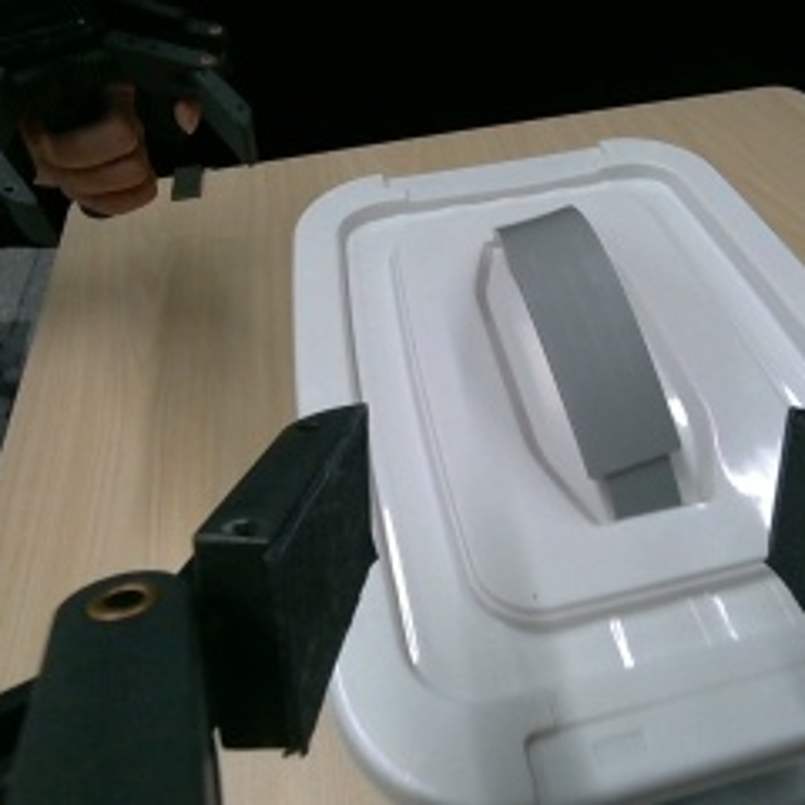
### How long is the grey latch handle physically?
roughly 8.4 cm

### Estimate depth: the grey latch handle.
roughly 18.9 cm

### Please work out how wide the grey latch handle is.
roughly 2.3 cm

